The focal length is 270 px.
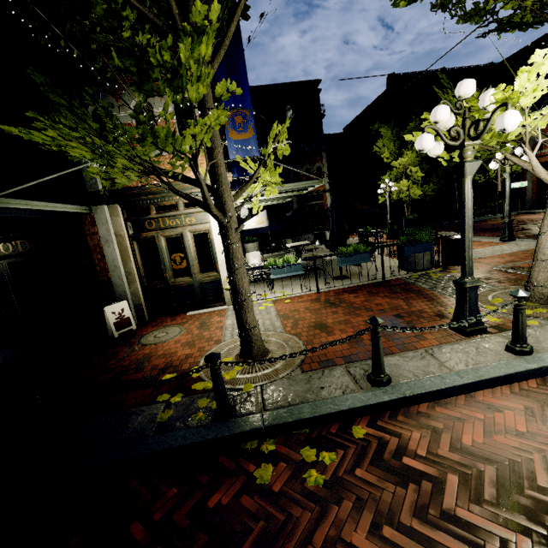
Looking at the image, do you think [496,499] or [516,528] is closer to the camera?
[516,528]

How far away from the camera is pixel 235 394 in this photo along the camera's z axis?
373 centimetres

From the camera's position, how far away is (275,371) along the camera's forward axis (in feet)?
13.5

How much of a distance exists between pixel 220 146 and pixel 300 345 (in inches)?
138

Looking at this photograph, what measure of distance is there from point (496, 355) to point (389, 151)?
19425 millimetres

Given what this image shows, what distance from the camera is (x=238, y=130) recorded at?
696cm

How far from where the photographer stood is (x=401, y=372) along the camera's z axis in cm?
367

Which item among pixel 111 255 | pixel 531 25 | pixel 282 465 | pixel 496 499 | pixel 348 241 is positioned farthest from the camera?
pixel 348 241

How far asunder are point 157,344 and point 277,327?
8.61 ft

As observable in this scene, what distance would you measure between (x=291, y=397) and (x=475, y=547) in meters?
2.00

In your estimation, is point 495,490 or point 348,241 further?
point 348,241

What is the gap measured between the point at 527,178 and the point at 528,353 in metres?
26.6

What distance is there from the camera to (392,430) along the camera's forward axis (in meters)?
2.94

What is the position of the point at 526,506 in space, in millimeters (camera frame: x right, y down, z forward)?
(1911, 1762, 2076)

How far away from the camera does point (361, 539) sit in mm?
2018

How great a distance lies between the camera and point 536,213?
19219mm

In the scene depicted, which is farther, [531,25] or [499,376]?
[531,25]

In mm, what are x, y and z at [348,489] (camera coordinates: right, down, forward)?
(655, 1882, 2395)

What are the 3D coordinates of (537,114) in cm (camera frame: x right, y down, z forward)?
(342, -207, 355)

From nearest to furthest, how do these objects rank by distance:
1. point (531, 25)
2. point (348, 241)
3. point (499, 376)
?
point (499, 376)
point (531, 25)
point (348, 241)

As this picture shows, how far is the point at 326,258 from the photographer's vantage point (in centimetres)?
838

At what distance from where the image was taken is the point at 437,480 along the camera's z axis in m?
2.36

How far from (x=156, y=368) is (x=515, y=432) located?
4.95m
